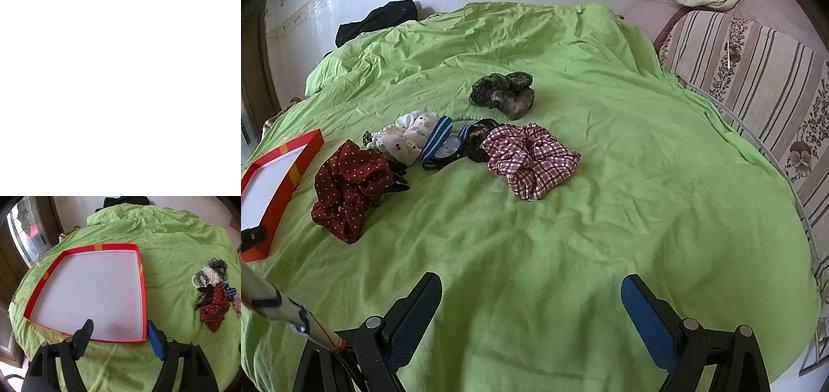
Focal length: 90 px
1. How far back from the lens is the spot at pixel (162, 308)?
15.4 cm
2. In this image, is the red tray at pixel (143, 286) over 21 cm away from the camera?
no
3. In this picture, how far from the camera is the spot at pixel (80, 363)?
9.6 cm
4. What's the camera's distance to the spot at pixel (169, 364)?
4.5 cm
5. distance camera the spot at pixel (196, 314)
13.4 cm
